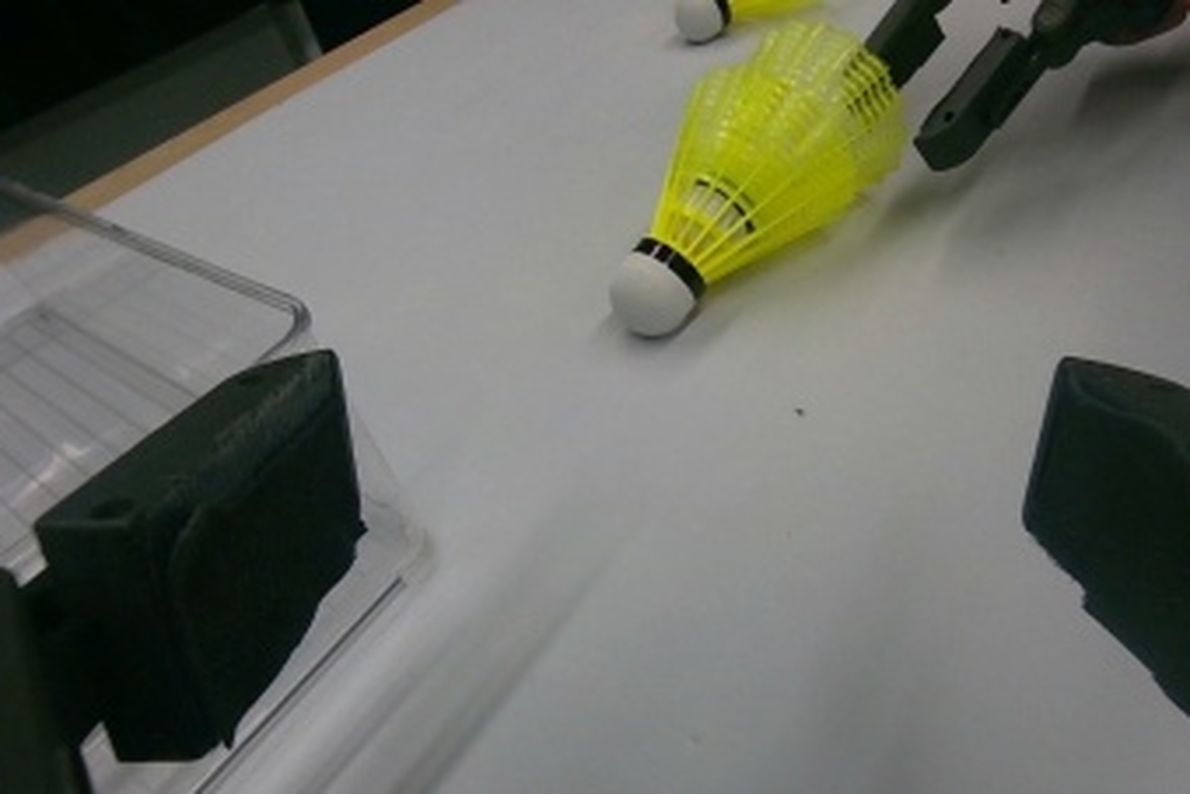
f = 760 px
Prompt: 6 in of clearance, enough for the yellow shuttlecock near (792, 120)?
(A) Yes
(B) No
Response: (A) Yes

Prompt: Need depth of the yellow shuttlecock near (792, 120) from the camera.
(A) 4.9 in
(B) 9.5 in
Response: (B) 9.5 in

